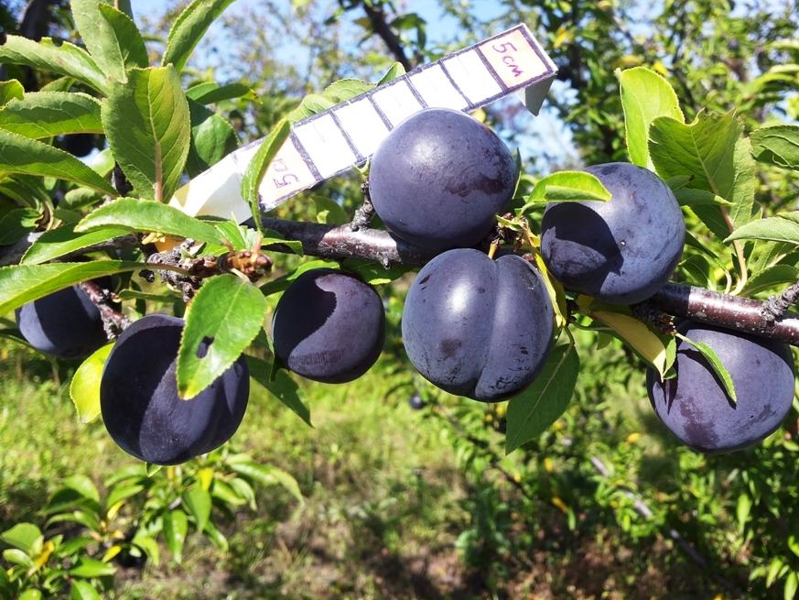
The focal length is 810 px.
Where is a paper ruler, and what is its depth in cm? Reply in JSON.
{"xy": [374, 123], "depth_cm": 21.9}
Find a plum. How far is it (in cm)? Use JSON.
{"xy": [478, 323], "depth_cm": 18.5}
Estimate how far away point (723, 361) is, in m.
0.211
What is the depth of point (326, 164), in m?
0.216
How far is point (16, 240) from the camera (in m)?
0.258
